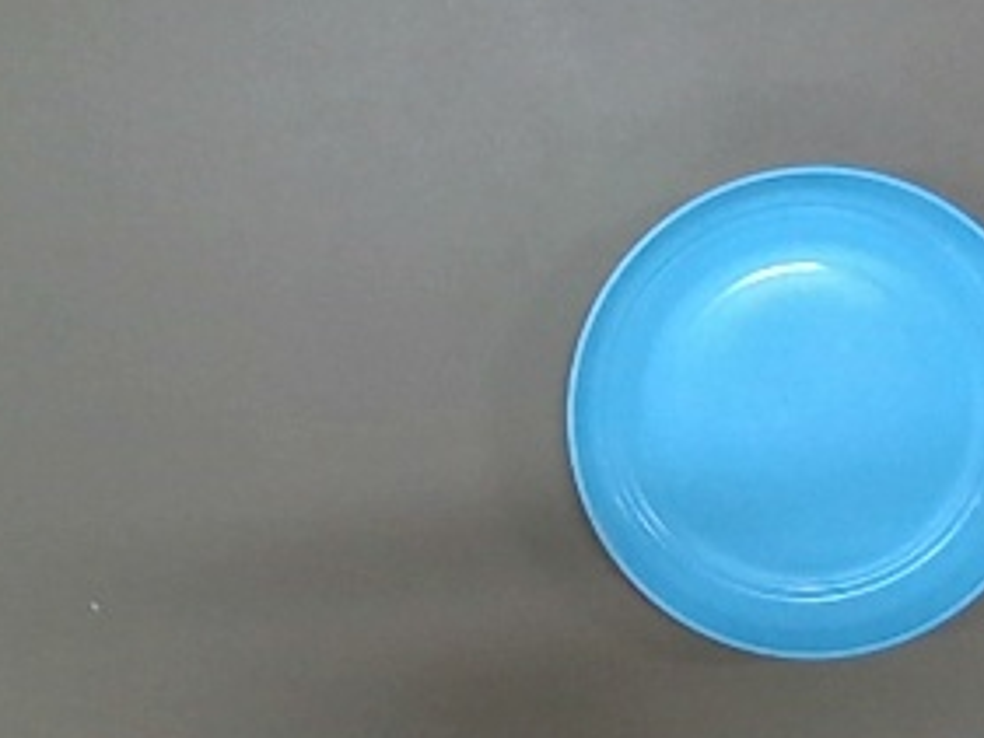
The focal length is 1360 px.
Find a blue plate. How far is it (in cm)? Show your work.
Location: (814, 389)
Edge pixels: (814, 169), (814, 655)
Apparent span = 655 − 169 = 486 px
Physical span ≈ 19.6 cm
Distance = focal length × physical span ÷ apparent span = 1360 × 19.6 ÷ 486 = 54.8 cm
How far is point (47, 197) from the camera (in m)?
0.555
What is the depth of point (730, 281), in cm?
55.4
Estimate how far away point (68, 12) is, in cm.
55.2
